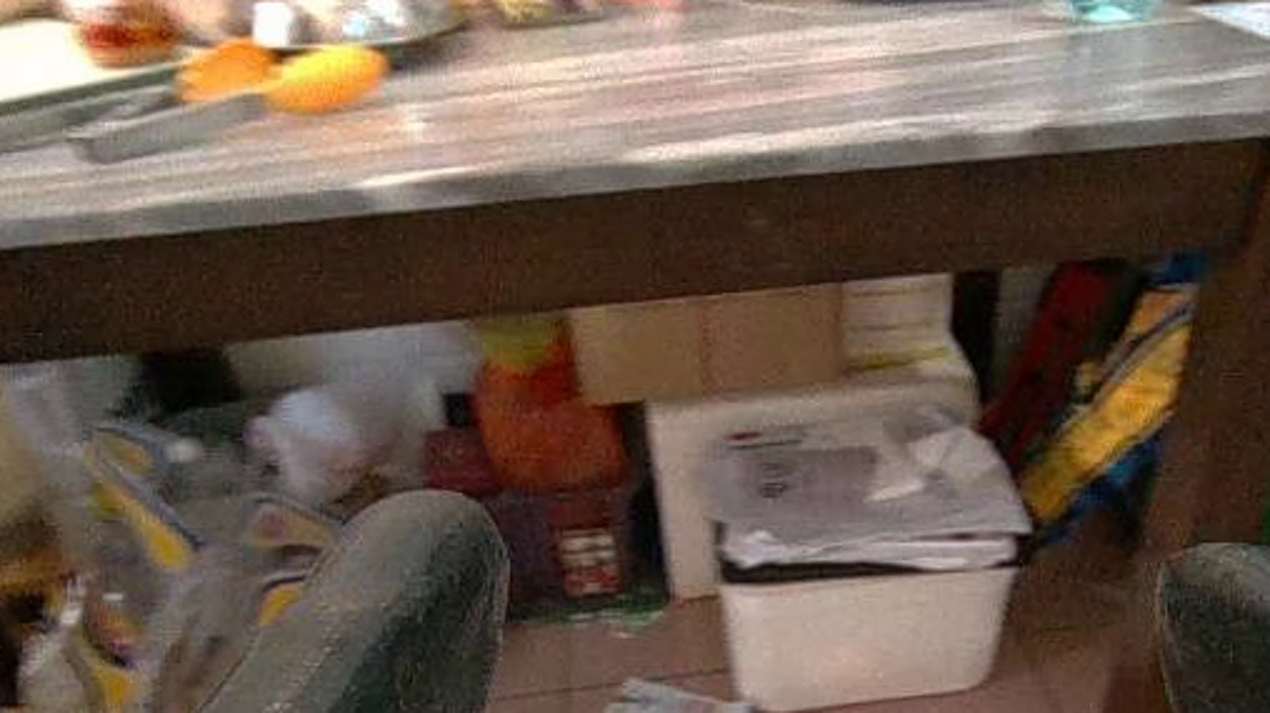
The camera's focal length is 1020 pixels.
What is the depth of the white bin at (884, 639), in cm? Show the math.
Physical size ≈ 28.7 cm
Endpoints: (728, 648), (998, 633)
Apparent size = √((998 − 728)² + (648 − 633)²) = 270 px
Distance from the camera = focal length × physical size ÷ apparent size = 1020 × 28.7 ÷ 270 = 108.4 cm
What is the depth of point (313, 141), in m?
0.569
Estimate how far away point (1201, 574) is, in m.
0.098
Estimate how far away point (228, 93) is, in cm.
63.8
